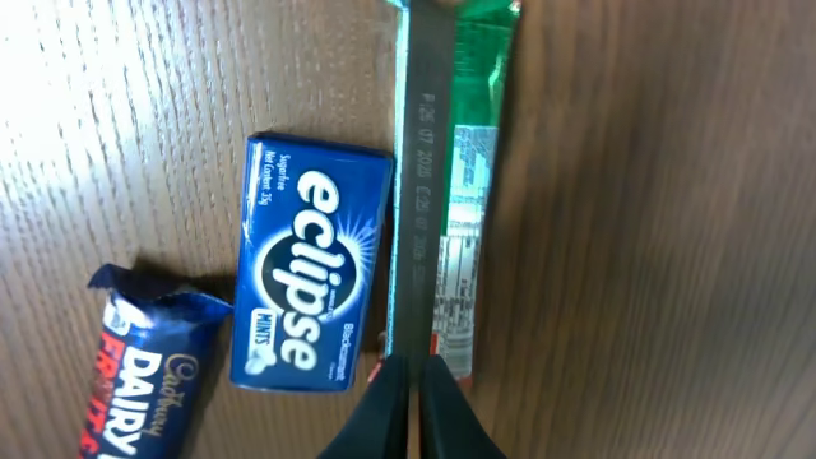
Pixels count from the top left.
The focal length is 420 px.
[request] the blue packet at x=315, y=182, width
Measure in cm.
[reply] 3.8 centimeters.
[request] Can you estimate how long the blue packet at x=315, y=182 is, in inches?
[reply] 3.1 inches.
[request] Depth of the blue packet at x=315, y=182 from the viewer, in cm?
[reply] 11.4 centimeters.
